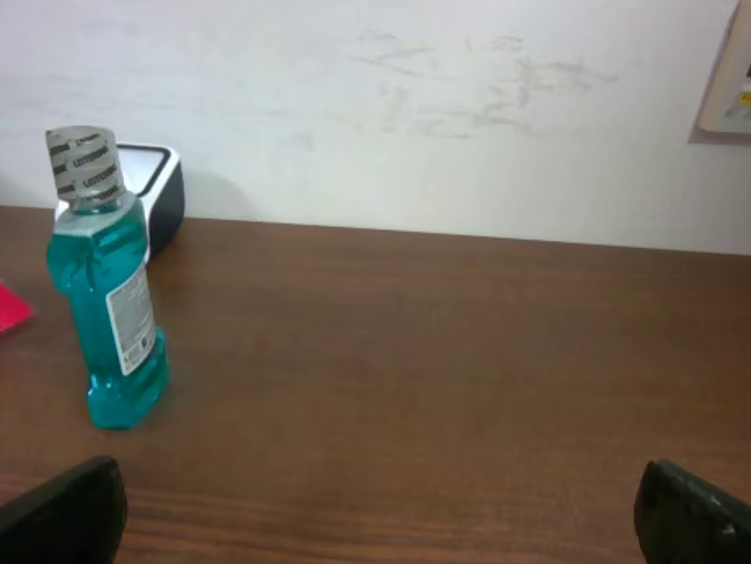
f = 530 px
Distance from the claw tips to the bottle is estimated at 236 mm.
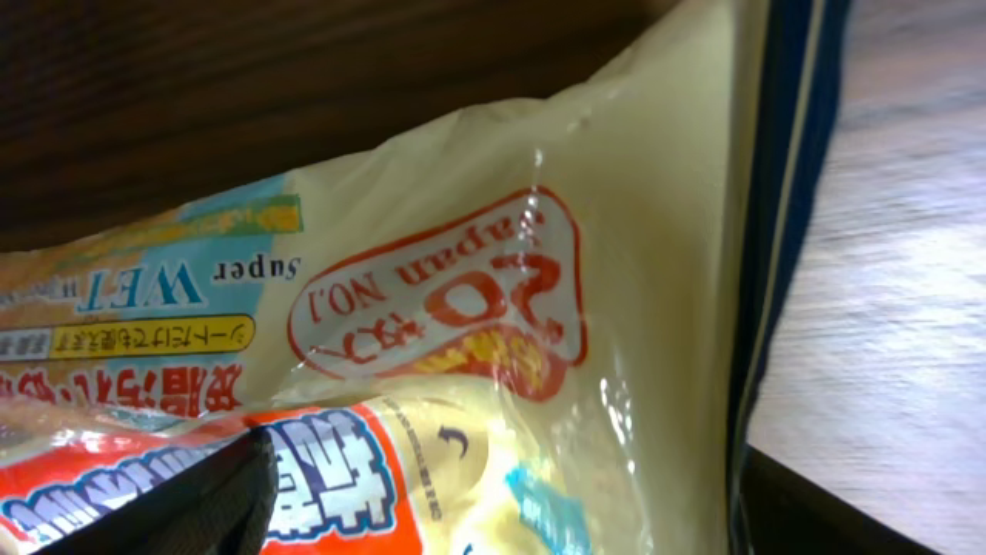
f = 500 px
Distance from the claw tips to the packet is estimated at 33 mm.
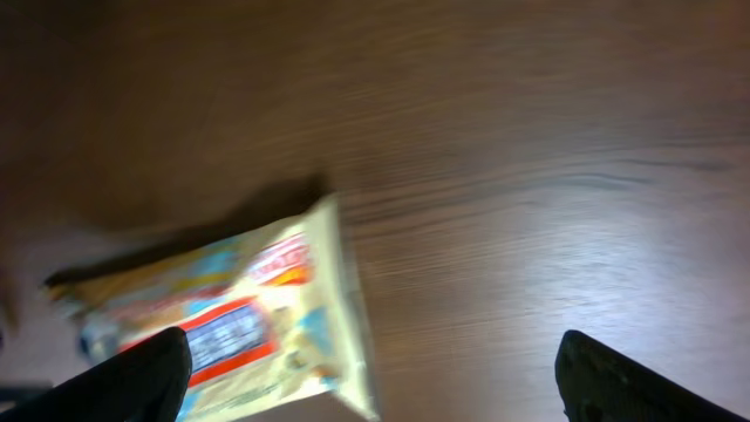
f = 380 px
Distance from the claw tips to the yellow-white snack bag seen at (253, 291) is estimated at 137 mm.
